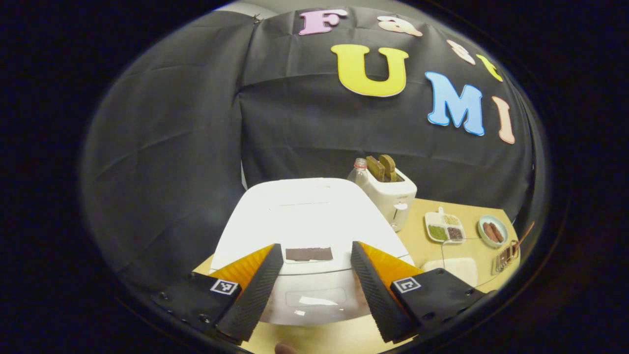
Checking: how far is the surface at <394, 82> from my camera right now? Roughly 52.0 cm
Which one is farther, camera-wise: the surface at <240, 283> or the surface at <393, 141>? The surface at <393, 141>
Tell me the distance between the camera and the surface at <411, 242>. Roughly 40.4 cm
Need depth of the surface at <319, 173> from the camera. Roughly 82.8 cm
Is the surface at <272, 110> less than 100 cm away from where the picture was taken? Answer yes or no. Yes
